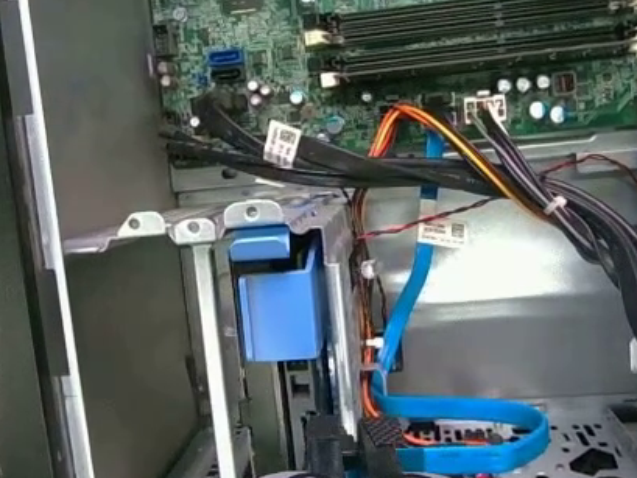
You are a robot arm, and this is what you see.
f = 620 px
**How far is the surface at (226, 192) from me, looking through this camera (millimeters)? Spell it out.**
three hundred thirty-eight millimetres

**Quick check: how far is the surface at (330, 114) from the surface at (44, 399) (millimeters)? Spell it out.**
one hundred ninety-two millimetres

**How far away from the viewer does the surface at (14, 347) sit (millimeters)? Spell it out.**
one hundred seventy-eight millimetres

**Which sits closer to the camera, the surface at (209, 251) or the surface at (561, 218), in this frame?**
the surface at (209, 251)

